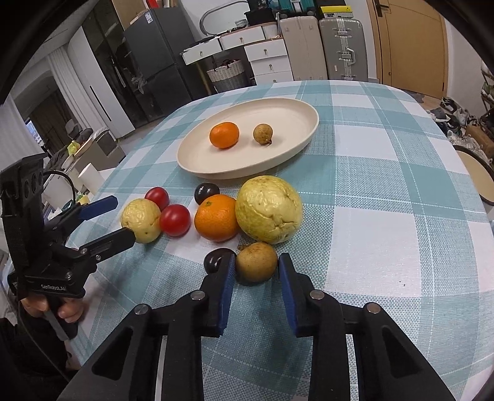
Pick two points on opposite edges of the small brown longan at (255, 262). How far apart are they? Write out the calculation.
Physical span ~ 3.0 cm
Edges: (255, 242), (257, 284)
Apparent span = sqrt((257 - 255)**2 + (284 - 242)**2) = 42 px
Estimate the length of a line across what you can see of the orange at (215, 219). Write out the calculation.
Physical span ~ 4.0 cm
Edges: (212, 195), (219, 242)
Apparent span = sqrt((219 - 212)**2 + (242 - 195)**2) = 48 px
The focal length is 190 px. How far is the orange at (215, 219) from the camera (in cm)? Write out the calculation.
Distance from the camera = focal length * physical span / apparent span = 190 * 4.0 / 48 = 15.8 cm
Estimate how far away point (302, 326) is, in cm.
6.3
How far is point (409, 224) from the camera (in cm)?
12.8
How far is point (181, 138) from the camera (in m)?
0.36
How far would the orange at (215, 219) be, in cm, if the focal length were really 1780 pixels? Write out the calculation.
Distance from the camera = focal length * physical span / apparent span = 1780 * 4.0 / 48 = 148.3 cm
